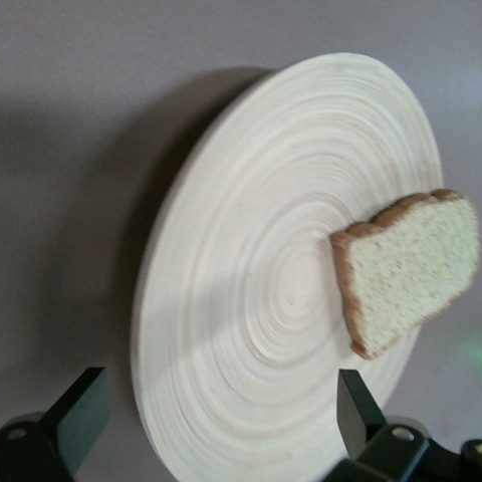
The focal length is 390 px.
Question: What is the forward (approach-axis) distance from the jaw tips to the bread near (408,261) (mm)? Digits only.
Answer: 162

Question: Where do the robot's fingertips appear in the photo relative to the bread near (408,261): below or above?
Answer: below

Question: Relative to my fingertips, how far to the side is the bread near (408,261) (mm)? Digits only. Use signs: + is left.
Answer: -144

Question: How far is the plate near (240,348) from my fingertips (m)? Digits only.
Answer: 0.093

